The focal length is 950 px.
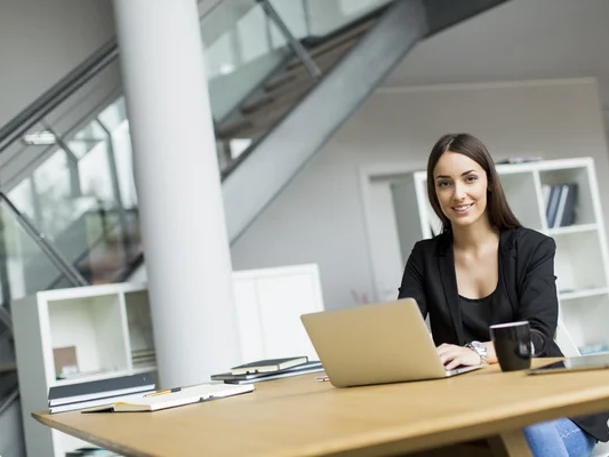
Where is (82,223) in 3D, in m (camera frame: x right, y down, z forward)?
(-1.15, -0.03, 4.93)

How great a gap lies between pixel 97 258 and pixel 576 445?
3282mm

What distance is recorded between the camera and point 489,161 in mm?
2568

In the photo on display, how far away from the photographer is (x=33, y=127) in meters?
4.88

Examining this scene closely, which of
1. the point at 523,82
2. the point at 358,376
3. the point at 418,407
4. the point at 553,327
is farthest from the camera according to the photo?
the point at 523,82

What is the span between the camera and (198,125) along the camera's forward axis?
433 centimetres

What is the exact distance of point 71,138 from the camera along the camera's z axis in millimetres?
4966

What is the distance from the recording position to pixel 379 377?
1.97 metres

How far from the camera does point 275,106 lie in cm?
548

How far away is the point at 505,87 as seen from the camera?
28.4ft

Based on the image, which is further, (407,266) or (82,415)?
(407,266)

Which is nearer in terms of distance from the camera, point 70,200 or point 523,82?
point 70,200

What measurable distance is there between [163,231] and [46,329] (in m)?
0.71

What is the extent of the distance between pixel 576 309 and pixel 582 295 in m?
0.27

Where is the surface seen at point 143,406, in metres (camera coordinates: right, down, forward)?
(-0.35, 0.39, 2.08)

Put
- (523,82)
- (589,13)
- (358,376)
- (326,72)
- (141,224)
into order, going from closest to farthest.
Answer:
(358,376), (141,224), (326,72), (589,13), (523,82)

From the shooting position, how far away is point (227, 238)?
4658 millimetres

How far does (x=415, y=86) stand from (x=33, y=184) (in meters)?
4.31

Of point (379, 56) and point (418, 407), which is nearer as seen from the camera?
point (418, 407)

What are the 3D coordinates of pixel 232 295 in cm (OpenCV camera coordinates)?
(-33, 30, 431)

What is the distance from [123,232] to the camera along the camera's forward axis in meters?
5.01

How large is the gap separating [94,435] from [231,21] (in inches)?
159

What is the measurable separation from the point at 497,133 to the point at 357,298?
210cm
